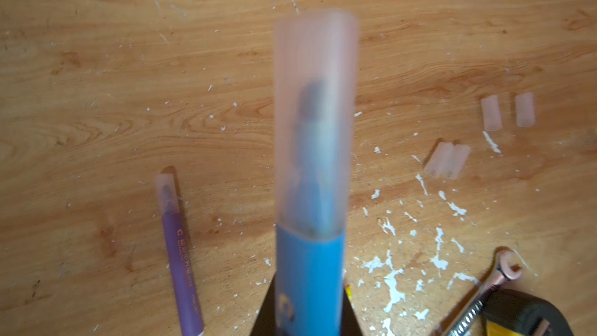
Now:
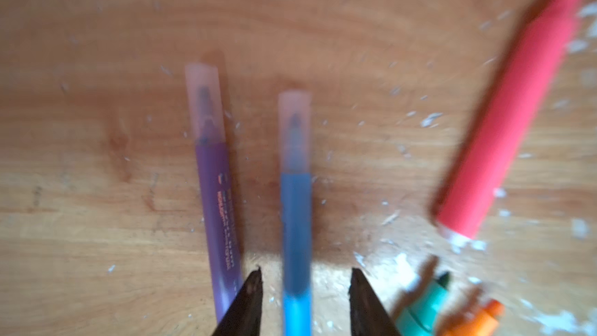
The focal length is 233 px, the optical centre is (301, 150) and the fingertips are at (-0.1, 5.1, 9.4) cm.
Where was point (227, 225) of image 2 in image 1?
[185, 260]
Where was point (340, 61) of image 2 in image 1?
[238, 158]
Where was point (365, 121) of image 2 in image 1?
[256, 184]
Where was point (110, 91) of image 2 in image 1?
[102, 201]
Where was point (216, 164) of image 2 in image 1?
[175, 225]
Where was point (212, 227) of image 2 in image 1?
[175, 264]
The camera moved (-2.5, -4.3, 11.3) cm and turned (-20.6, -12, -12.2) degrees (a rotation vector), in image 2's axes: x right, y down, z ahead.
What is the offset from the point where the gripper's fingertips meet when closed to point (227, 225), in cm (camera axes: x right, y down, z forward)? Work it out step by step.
In image 1: (185, 260)
Lens distortion: small, but non-square pixels can throw off triangulation
Depth ≈ 11.7 cm
Right of the camera ≈ -3.7 cm
Down from the camera ≈ 3.5 cm
Offset = (right, down, depth) - fingertips = (-3.7, 3.5, 11.7) - (-0.1, 5.1, 9.4) = (-3.6, -1.6, 2.3) cm
Between the fingers? no
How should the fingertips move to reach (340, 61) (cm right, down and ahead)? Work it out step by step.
In image 1: (238, 158)
Lens distortion: small
Without the rotation = (238, 158) rotated by (20.6, 12, 12.2) degrees = (295, 64)
Shift in x = 295 - 340 = -45 px
Pixels from centre = 295 - 301 = -6 px
Depth = (focal length * move right - pixels from centre * move ahead) / shift = (233 * (-2.5) - (-6) * 11.3) / (-45) = (-582.5 - (-67.8)) / (-45) = -514.7 / (-45) = 11.4 cm
Right of the camera ≈ 1.9 cm
Down from the camera ≈ -4.1 cm
Offset = (right, down, depth) - fingertips = (1.9, -4.1, 11.4) - (-0.1, 5.1, 9.4) = (2.0, -9.2, 2.0) cm
Between the fingers? no
